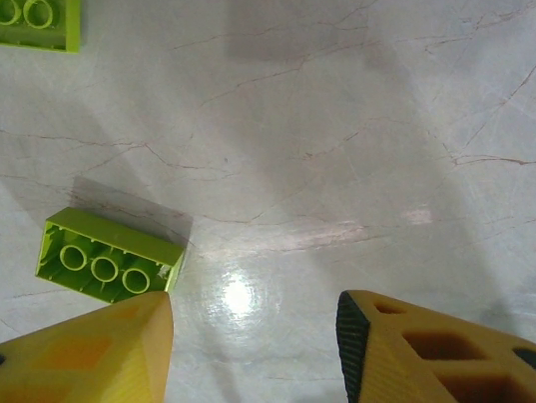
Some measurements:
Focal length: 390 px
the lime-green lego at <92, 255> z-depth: 18.7cm
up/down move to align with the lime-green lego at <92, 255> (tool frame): 4.9cm down
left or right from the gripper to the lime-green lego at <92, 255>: left
